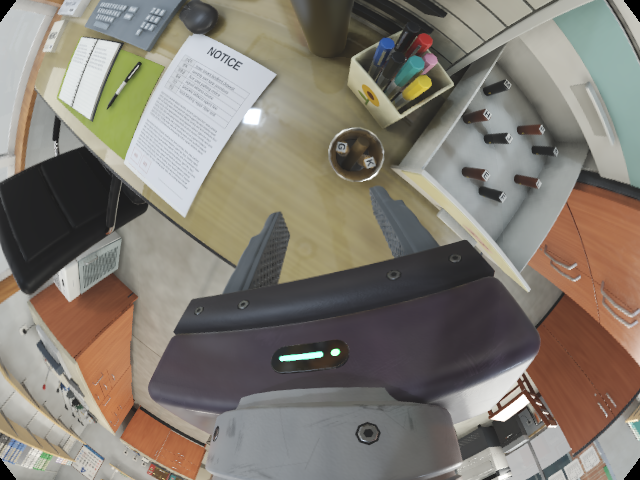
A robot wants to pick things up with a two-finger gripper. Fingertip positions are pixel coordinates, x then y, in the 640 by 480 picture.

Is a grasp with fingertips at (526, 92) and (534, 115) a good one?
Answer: No

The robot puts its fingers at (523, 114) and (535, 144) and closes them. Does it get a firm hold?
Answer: Yes

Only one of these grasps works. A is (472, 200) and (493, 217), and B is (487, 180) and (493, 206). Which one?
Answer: B

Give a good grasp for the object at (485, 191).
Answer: [[488, 204], [493, 182]]

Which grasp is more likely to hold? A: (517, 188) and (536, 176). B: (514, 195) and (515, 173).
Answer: A

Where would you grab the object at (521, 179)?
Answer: [[525, 191], [527, 170]]

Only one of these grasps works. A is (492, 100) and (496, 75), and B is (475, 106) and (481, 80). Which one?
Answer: A

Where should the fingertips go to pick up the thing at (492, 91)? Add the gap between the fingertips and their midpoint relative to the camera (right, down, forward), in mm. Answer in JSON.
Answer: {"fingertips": [[490, 77], [500, 99]], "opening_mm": 38, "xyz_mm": [279, -240, 239]}

